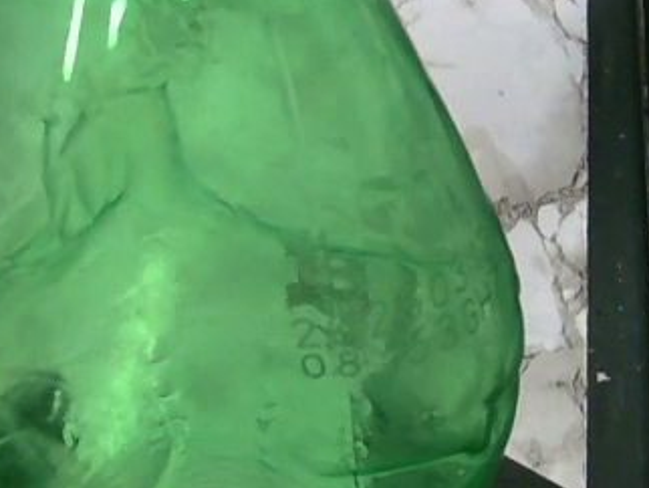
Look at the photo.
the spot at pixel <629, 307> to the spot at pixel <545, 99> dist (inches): 4.2
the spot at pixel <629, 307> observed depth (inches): 13.3
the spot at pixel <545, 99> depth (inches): 15.1
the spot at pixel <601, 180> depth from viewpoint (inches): 14.6
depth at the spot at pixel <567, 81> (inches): 15.5
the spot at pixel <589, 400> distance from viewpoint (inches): 12.1
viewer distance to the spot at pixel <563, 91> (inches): 15.3
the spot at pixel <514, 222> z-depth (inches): 13.5
